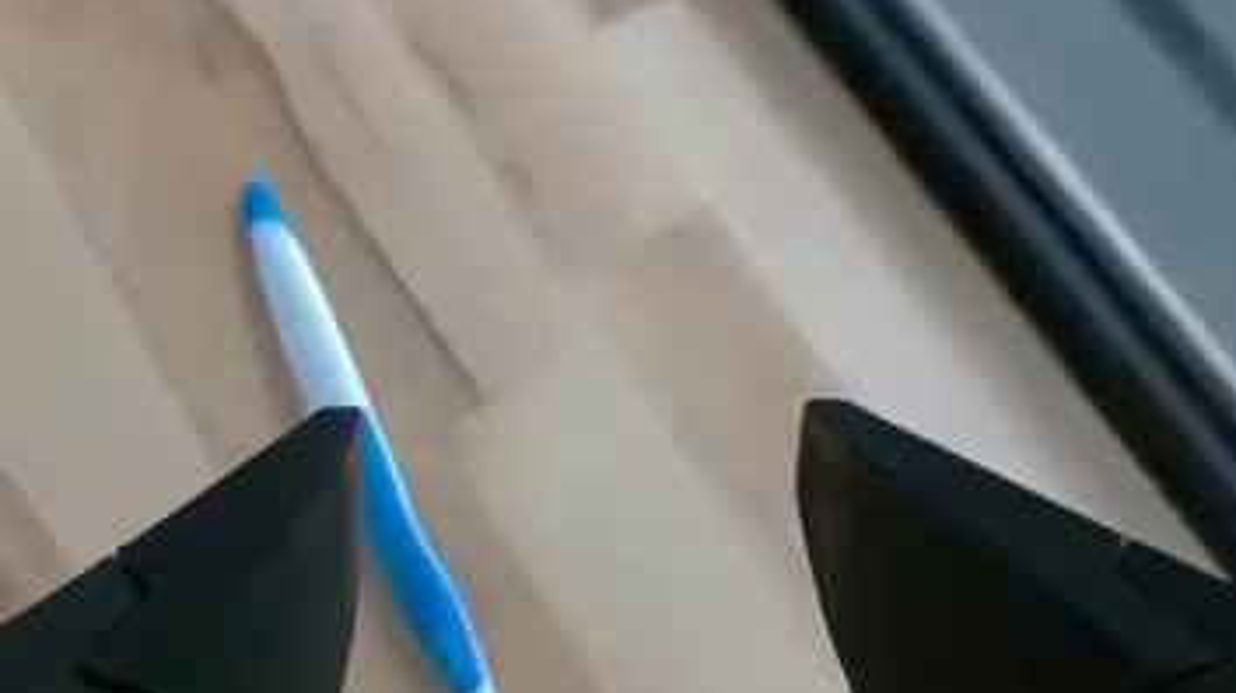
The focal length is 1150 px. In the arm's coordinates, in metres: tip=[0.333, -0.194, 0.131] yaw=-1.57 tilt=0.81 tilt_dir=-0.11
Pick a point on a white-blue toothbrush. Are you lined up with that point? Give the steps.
White-blue toothbrush: pixel (393, 530)
Spot straight below the gripper: (478, 642)
Gap right in the image ≈ -0.018 m
Gap up in the image ≈ 0.022 m
Image right, in the arm's axes = (cos(yaw), sin(yaw)) = (cos(-1.57), sin(-1.57)) = (0.001, -1.000)
Image up, in the arm's axes = (-sin(yaw), cos(yaw)) = (1.000, 0.001)
Move = gap right × image right + gap up × image up = -0.018 × (0.001, -1.000) + 0.022 × (1.000, 0.001) = (0.022, 0.018) m
Goal = tip + move = (0.333, -0.194) + (0.022, 0.018) = (0.355, -0.176) m
Length of the move = √(0.022² + 0.018²) = 0.028 m
Lined up (within 0.02 m)? 0.028 ≥ 0.02, so no
